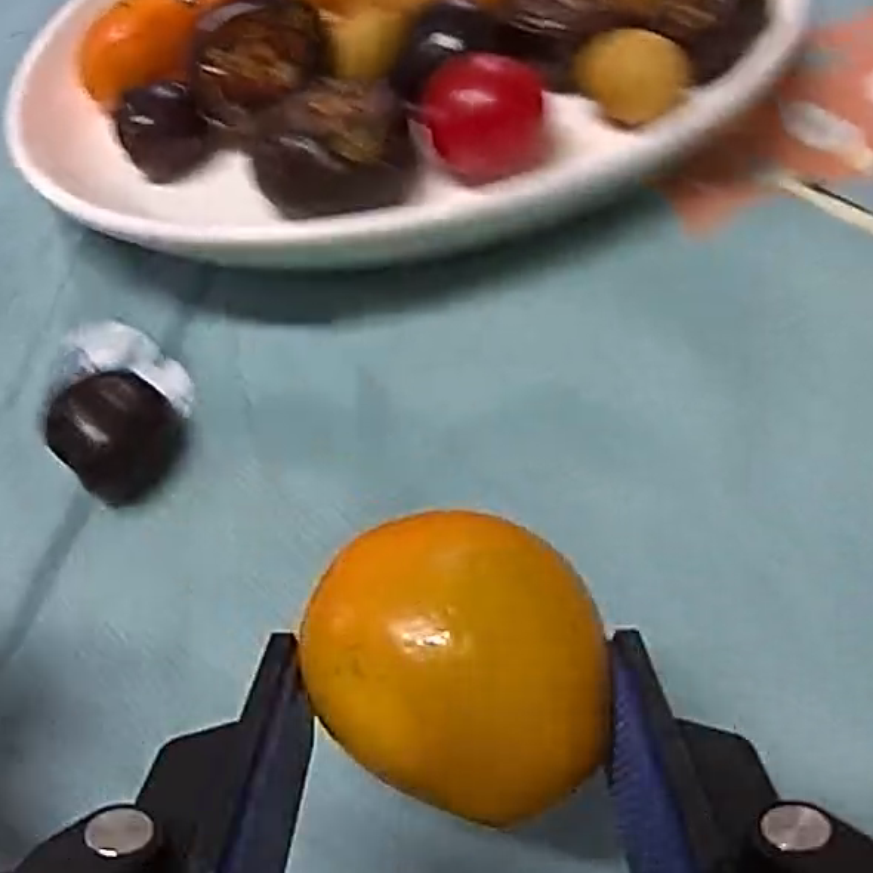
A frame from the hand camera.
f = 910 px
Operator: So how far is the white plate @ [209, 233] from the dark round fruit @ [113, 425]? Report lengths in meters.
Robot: 0.047m
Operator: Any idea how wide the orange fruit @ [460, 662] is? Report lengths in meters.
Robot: 0.036m
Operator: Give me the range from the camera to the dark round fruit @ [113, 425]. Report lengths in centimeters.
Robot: 18.8cm
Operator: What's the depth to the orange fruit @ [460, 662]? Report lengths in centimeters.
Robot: 10.2cm
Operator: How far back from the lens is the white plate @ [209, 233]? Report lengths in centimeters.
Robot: 19.2cm
